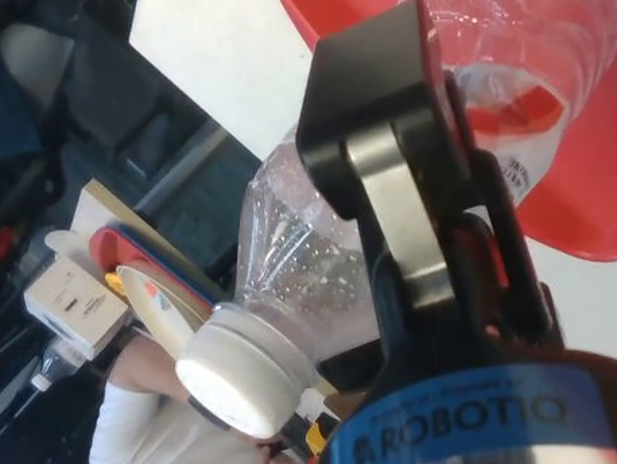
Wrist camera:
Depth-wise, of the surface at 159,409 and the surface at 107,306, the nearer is the surface at 107,306.
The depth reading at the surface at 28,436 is 4.08 meters.
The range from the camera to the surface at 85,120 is 1.73 meters.
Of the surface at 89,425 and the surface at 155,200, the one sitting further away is the surface at 89,425.
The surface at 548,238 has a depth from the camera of 0.46 meters.
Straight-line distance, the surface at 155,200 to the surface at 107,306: 0.26 meters.
